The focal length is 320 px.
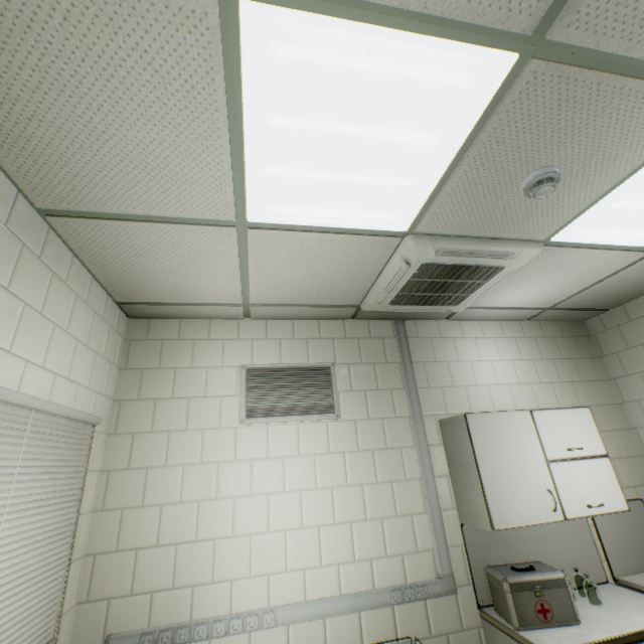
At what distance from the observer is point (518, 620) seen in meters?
2.07

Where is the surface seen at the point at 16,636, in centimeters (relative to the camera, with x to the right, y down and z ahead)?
(-136, 140, 143)

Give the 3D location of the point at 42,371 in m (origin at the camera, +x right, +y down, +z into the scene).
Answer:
(-1.44, 0.26, 1.67)

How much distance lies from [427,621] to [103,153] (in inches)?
135

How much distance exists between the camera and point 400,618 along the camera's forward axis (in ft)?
7.48

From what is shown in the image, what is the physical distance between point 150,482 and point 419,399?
7.37 ft

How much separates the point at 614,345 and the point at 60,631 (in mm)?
5086

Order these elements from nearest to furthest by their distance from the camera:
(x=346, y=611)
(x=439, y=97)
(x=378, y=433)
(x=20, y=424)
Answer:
(x=439, y=97) < (x=20, y=424) < (x=346, y=611) < (x=378, y=433)

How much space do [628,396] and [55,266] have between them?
195 inches

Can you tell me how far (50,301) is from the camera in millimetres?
1729

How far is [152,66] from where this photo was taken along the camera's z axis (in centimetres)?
107

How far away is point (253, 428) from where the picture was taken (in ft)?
8.54

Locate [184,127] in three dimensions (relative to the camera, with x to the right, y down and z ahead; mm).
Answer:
(-539, -765, 1265)

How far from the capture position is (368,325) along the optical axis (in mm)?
3178

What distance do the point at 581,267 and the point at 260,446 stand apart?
291 cm

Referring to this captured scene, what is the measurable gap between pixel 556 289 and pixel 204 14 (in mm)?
3181

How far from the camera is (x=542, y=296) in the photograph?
300cm

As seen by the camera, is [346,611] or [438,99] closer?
[438,99]

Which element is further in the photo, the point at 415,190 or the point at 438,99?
the point at 415,190

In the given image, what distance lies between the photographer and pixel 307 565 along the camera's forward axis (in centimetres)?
230

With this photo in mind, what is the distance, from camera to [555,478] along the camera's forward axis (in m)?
2.47

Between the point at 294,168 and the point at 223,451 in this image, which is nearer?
the point at 294,168

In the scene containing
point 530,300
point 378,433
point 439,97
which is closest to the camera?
point 439,97
